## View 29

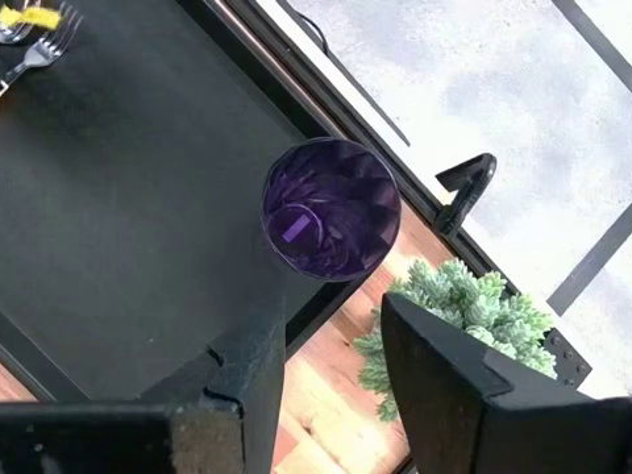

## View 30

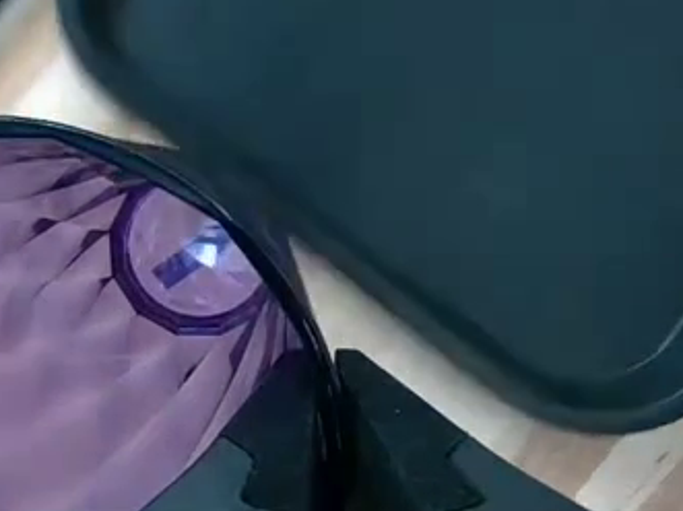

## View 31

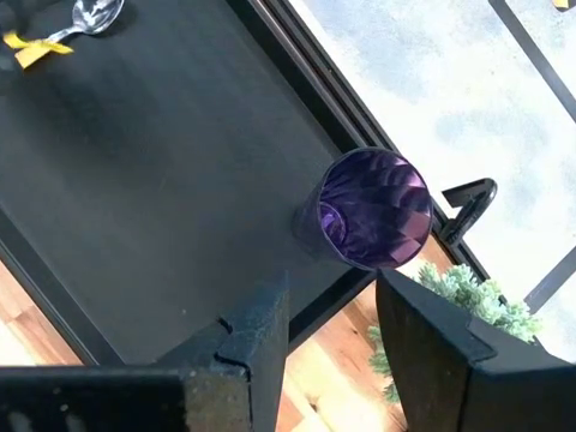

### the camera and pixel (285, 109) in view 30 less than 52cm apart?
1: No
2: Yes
2: Yes

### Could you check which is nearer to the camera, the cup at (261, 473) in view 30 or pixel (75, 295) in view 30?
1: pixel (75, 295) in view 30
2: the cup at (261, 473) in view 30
2: the cup at (261, 473) in view 30

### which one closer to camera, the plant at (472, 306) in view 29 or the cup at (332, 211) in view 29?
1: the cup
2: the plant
2: the plant

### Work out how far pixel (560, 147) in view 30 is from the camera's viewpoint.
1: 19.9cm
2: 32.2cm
2: 32.2cm

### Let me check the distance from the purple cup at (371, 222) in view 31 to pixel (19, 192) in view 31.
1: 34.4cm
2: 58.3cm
1: 34.4cm

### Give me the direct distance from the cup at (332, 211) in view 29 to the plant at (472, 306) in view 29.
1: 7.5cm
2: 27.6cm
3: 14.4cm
3: 14.4cm

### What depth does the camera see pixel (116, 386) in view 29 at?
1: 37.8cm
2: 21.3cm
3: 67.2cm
1: 37.8cm

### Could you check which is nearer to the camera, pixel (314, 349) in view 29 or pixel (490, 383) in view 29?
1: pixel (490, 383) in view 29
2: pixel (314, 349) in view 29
1: pixel (490, 383) in view 29

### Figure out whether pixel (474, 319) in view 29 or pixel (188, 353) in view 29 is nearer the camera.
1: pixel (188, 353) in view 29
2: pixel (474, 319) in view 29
2: pixel (474, 319) in view 29

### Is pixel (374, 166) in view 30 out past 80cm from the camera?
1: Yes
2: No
2: No

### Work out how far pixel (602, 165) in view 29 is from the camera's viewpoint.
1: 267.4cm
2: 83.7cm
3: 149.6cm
3: 149.6cm

